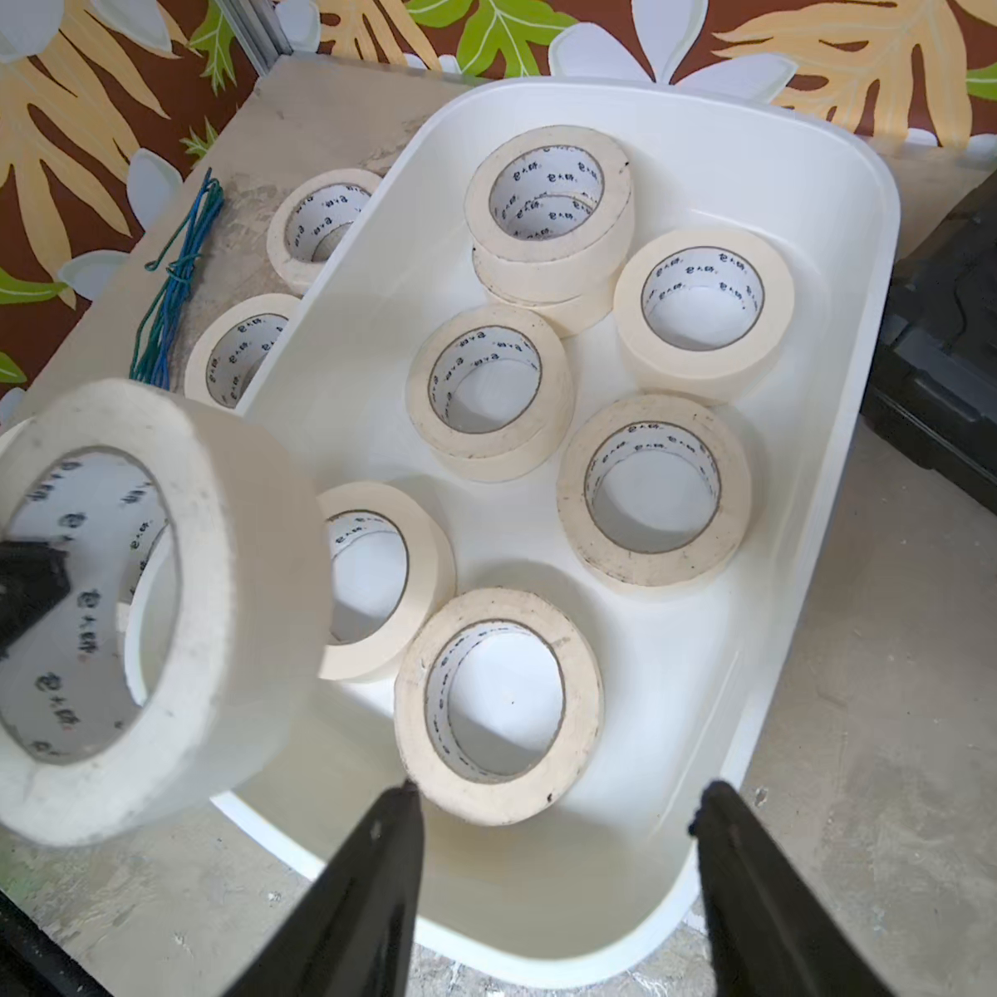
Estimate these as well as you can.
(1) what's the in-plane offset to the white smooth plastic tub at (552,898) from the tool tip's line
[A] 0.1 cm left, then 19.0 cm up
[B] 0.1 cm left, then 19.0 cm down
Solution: [B]
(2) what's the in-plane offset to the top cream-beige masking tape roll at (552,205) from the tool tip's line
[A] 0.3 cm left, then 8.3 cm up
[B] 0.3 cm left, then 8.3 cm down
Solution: [A]
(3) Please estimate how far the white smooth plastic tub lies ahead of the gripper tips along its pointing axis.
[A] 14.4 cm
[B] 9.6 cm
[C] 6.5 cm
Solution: [B]
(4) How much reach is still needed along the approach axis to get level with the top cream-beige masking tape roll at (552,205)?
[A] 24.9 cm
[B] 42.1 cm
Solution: [B]
